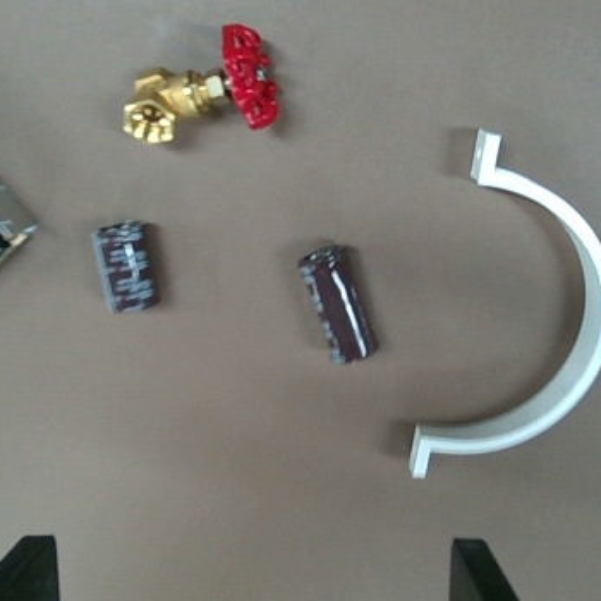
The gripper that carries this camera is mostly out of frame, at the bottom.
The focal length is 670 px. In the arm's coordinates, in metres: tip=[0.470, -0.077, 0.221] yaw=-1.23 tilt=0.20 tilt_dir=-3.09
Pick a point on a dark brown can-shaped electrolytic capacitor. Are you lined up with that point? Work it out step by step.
Dark brown can-shaped electrolytic capacitor: pixel (327, 268)
Where the gripper would land: (300, 318)
Gap right in the picture ≈ 0.016 m
Gap up in the picture ≈ 0.034 m
Picture right, in the arm's axes = (cos(yaw), sin(yaw)) = (cos(-1.23), sin(-1.23)) = (0.334, -0.942)
Picture up, in the arm's axes = (-sin(yaw), cos(yaw)) = (0.942, 0.334)
Move = gap right · picture right + gap up · picture up = 0.016 · (0.334, -0.942) + 0.034 · (0.942, 0.334) = (0.037, -0.004) m
New position = tip + move = (0.470, -0.077) + (0.037, -0.004) = (0.507, -0.081) m
Length of the move = √(0.037² + (-0.004)²) = 0.037 m
Lined up (within 0.02 m)? 0.037 ≥ 0.02, so no
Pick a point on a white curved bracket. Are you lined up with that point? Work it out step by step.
White curved bracket: pixel (517, 426)
Where the gripper would land: (300, 318)
Gap right in the picture ≈ 0.126 m
Gap up in the picture ≈ -0.061 m
Picture right, in the arm's axes = (cos(yaw), sin(yaw)) = (cos(-1.23), sin(-1.23)) = (0.334, -0.942)
Picture up, in the arm's axes = (-sin(yaw), cos(yaw)) = (0.942, 0.334)
Move = gap right · picture right + gap up · picture up = 0.126 · (0.334, -0.942) + (-0.061) · (0.942, 0.334) = (-0.015, -0.139) m
New position = tip + move = (0.470, -0.077) + (-0.015, -0.139) = (0.455, -0.216) m
Length of the move = √((-0.015)² + (-0.139)²) = 0.140 m
Lined up (within 0.02 m)? 0.140 ≥ 0.02, so no
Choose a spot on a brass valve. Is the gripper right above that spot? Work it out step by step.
Brass valve: pixel (170, 97)
Where the gripper would land: (300, 318)
Gap right in the picture ≈ -0.060 m
Gap up in the picture ≈ 0.124 m
Picture right, in the arm's axes = (cos(yaw), sin(yaw)) = (cos(-1.23), sin(-1.23)) = (0.334, -0.942)
Picture up, in the arm's axes = (-sin(yaw), cos(yaw)) = (0.942, 0.334)
Move = gap right · picture right + gap up · picture up = -0.060 · (0.334, -0.942) + 0.124 · (0.942, 0.334) = (0.097, 0.098) m
New position = tip + move = (0.470, -0.077) + (0.097, 0.098) = (0.567, 0.021) m
Length of the move = √(0.097² + 0.098²) = 0.138 m
Lined up (within 0.02 m)? 0.138 ≥ 0.02, so no
